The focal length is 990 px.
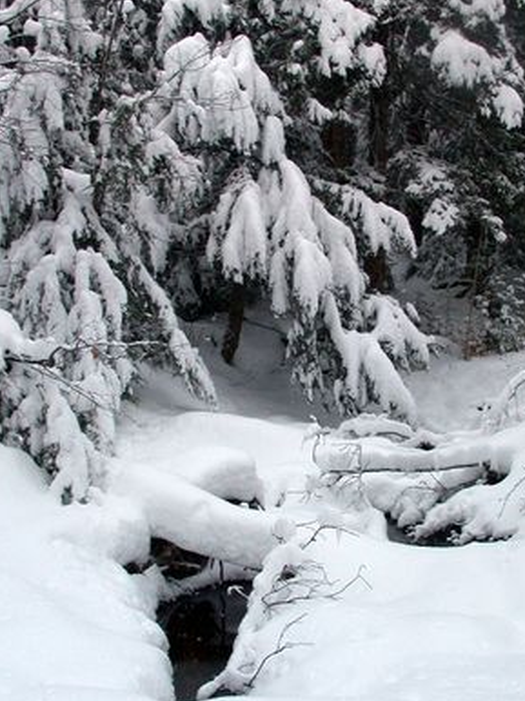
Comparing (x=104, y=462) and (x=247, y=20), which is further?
(x=247, y=20)

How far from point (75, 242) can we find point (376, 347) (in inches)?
149

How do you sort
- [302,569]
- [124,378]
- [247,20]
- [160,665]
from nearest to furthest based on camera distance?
[160,665]
[302,569]
[124,378]
[247,20]

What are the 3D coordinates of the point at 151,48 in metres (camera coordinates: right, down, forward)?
(-1.59, -4.36, 14.37)

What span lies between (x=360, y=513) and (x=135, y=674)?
12.6 feet

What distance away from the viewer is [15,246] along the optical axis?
1087cm

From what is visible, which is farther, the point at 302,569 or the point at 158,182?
the point at 158,182

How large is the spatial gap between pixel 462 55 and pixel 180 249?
4441 millimetres

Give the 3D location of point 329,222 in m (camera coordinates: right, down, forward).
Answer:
(0.83, -1.58, 12.24)

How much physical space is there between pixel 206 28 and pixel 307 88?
154 centimetres

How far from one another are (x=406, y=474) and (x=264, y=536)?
2.45m

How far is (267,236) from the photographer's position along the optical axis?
12.2 metres

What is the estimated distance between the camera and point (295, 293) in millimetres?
11972

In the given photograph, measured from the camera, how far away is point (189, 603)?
28.9 feet

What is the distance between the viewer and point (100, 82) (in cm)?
1123

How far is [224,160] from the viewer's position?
12809 mm

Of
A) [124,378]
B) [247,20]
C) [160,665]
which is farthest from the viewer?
[247,20]

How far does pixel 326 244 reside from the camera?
12355 millimetres

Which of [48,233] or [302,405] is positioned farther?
[302,405]

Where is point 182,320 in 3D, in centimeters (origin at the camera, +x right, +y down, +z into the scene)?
(-117, -44, 1457)

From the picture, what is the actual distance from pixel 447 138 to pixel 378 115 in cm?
131

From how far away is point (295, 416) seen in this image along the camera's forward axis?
13.4 m

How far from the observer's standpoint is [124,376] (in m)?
10.5
